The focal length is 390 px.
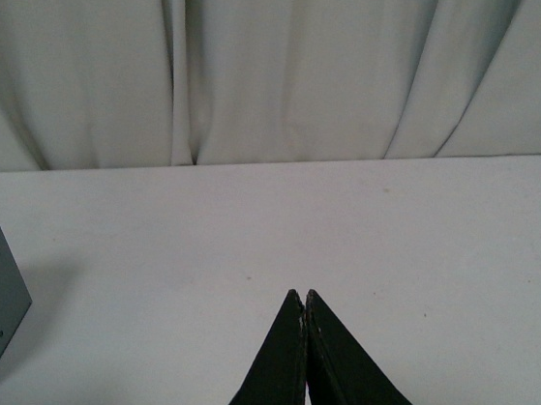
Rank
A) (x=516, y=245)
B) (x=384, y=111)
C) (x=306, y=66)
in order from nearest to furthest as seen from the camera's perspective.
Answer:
(x=516, y=245), (x=306, y=66), (x=384, y=111)

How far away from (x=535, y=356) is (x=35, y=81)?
1.982 feet

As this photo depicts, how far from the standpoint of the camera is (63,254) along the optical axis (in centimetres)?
38.5

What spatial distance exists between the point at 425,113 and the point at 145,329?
0.47m

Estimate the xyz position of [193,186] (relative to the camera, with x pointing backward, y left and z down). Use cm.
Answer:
(-52.2, 10.5, -2.2)

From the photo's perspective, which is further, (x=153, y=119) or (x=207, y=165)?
(x=207, y=165)

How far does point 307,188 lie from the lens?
0.52m

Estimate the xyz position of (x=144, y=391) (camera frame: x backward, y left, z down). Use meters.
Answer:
(-0.258, 0.087, 0.130)

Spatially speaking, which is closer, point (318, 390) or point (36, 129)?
point (318, 390)

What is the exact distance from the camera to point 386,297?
13.69 inches

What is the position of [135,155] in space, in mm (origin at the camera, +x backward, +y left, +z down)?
(-554, 196, -69)

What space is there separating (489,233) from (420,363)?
22.4 cm

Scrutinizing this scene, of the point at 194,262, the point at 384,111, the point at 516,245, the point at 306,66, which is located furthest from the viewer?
the point at 384,111

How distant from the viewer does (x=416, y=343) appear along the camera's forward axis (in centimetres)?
30.3

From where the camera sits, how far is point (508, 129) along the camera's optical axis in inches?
23.17

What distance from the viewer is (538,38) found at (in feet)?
1.61

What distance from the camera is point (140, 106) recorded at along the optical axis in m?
0.51

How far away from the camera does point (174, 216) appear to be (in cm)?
45.4

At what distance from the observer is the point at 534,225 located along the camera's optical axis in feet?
1.50

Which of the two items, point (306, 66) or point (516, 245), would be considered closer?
point (516, 245)

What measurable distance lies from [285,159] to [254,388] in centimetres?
53.6

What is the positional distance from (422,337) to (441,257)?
12.0cm

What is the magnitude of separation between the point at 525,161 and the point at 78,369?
0.67m
